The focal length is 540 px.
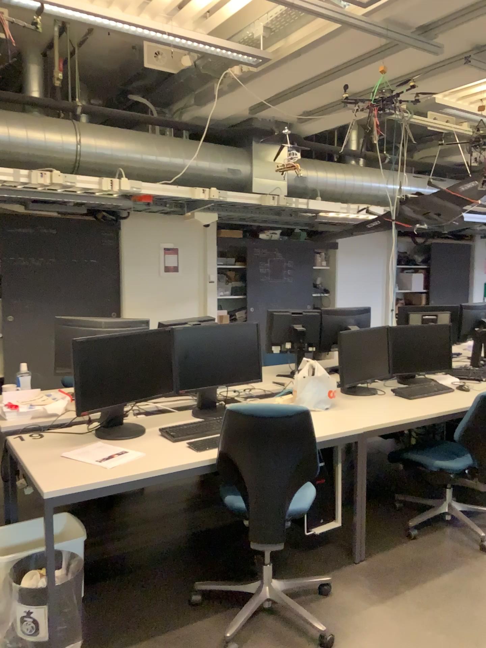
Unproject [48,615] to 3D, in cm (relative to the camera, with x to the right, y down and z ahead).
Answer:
(-77, 115, 212)

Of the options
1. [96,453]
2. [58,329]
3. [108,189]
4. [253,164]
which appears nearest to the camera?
[96,453]

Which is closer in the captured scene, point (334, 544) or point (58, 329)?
point (334, 544)

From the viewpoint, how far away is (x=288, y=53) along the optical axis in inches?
136

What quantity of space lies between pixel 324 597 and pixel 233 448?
93cm

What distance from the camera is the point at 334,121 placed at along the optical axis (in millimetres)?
4668

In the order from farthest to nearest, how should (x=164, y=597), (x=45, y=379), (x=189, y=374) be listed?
(x=45, y=379) > (x=189, y=374) > (x=164, y=597)

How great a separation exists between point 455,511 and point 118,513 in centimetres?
208

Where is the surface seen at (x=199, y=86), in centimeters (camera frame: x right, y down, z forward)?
(-33, -178, 408)

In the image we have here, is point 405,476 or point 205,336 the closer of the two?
point 205,336

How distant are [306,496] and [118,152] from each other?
294 centimetres

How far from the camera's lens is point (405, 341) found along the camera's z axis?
3895 mm

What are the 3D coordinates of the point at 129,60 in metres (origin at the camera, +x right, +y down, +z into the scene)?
(-0.89, -2.02, 4.18)

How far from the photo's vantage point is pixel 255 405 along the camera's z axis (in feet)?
7.32

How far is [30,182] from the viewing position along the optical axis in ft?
13.1

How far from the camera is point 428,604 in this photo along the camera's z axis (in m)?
2.49

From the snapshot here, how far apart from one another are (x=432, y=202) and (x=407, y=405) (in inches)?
75.8

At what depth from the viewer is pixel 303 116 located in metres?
4.47

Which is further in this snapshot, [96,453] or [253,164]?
[253,164]

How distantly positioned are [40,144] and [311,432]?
9.67ft

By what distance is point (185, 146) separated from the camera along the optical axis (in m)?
4.40

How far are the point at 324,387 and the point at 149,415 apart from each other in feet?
3.50

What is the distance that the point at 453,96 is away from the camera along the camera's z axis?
12.5ft
